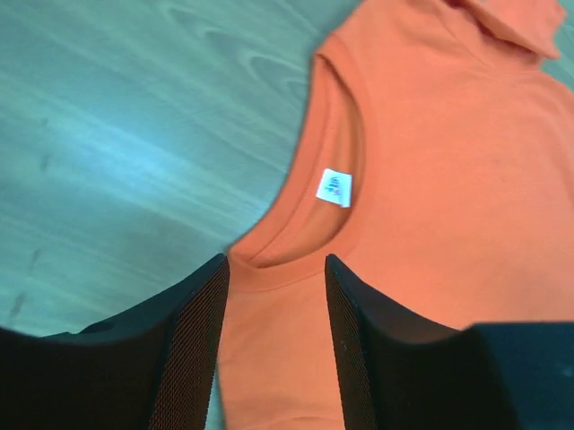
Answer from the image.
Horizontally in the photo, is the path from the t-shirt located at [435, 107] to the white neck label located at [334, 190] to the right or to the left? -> Left
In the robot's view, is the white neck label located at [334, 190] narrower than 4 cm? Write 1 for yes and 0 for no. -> 1
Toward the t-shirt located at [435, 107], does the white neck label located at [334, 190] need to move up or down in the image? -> Up
